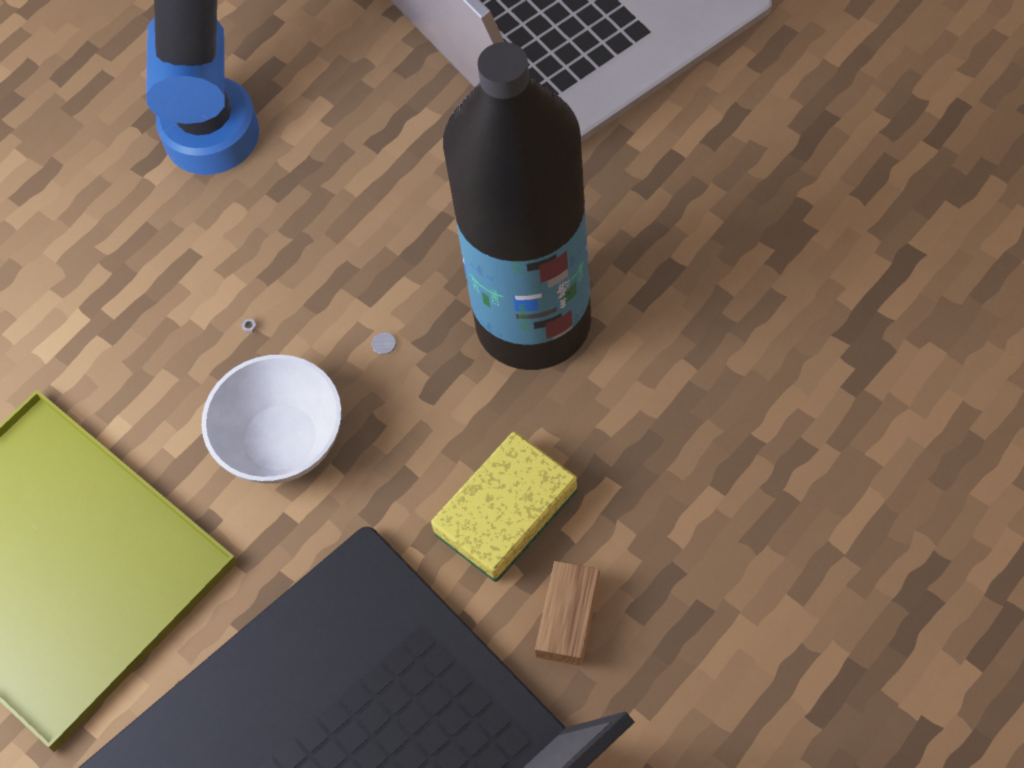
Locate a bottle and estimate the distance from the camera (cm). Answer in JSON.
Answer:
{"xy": [520, 213], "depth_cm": 110.6}

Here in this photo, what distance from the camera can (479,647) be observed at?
46.74 inches

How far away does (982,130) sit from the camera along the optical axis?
1365 mm

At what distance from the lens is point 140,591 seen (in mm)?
1233

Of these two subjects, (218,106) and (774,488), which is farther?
(218,106)

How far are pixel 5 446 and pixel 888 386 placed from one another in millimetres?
650

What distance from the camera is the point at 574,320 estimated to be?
4.127 ft

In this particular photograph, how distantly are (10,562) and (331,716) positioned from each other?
268 mm

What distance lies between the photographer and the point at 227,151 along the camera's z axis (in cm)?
137.3

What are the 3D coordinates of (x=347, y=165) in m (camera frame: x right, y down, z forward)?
(-0.131, -0.174, 1.391)

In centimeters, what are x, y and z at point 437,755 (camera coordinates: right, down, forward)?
(-4.9, 24.6, 115.5)

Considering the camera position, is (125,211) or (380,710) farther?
(125,211)

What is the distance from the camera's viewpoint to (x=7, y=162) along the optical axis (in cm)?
141.6

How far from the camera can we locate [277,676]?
46.76 inches

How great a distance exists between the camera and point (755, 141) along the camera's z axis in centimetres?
137.5

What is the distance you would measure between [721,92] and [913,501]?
0.377m

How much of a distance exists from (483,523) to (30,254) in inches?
17.30

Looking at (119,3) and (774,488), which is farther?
(119,3)

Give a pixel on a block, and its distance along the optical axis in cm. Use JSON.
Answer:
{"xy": [567, 613], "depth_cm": 118.8}
